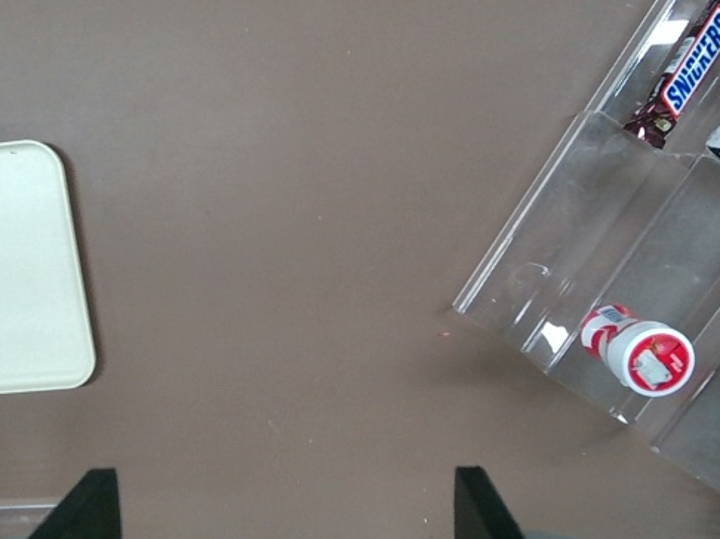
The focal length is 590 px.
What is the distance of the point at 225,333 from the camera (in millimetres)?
607

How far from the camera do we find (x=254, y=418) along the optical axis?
0.624 metres

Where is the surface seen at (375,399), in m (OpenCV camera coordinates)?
(0.016, 0.136, 0.619)

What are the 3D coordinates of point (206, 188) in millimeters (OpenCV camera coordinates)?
(-153, -81, 581)

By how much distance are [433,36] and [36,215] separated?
1.412 feet

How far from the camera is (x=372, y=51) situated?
55.8 centimetres

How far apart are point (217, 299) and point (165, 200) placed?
0.114 metres

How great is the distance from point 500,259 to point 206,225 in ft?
0.968

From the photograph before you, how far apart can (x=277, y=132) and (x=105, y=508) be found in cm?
48.1

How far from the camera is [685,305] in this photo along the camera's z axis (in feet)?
1.949

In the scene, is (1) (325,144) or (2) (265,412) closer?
(1) (325,144)

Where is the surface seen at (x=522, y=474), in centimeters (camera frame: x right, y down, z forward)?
(17.0, 21.7, 63.2)

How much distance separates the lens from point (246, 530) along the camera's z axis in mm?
648

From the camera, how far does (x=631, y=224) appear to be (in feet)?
1.904

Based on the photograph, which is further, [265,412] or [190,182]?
[265,412]

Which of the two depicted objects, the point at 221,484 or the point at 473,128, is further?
the point at 221,484

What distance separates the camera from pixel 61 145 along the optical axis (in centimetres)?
57.4

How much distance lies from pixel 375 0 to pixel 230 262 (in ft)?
0.943

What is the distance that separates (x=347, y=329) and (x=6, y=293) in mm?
358

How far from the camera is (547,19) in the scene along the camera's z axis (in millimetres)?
553

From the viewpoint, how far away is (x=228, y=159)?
57.6 cm
